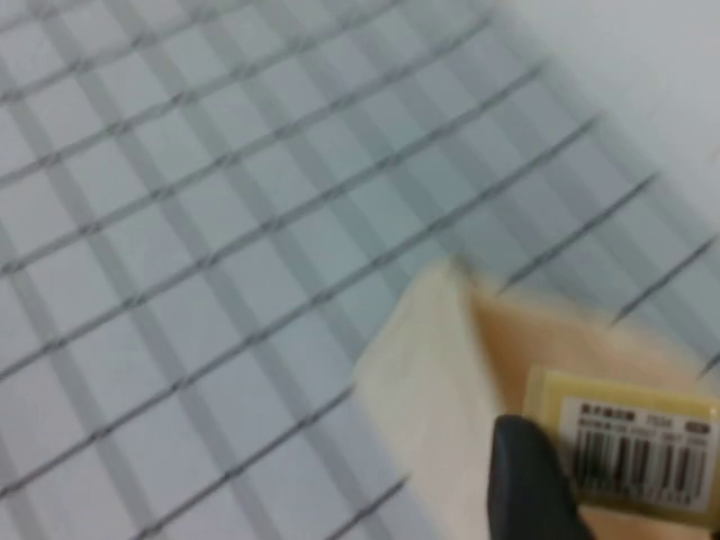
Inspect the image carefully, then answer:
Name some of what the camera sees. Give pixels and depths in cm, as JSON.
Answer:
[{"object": "pale yellow eraser", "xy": [630, 449], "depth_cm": 11.4}]

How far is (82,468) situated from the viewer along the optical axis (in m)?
0.307

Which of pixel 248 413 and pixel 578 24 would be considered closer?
pixel 248 413

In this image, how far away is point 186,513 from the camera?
0.997ft

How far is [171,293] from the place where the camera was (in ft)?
1.153

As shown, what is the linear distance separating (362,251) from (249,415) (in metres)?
0.111

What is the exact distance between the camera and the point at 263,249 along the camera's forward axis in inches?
14.56

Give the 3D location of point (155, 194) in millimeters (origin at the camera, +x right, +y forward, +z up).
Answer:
(-111, 377, 50)

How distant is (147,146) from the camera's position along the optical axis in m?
0.391

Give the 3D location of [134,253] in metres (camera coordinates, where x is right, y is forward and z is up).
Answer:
(-0.117, 0.359, 0.016)

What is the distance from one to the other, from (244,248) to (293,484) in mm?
128

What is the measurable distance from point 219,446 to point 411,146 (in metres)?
0.209

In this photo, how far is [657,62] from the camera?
1.239ft

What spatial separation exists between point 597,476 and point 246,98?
0.351 metres

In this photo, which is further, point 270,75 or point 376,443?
point 270,75

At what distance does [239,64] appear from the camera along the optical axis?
0.427m

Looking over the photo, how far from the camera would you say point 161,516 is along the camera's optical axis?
0.990 feet
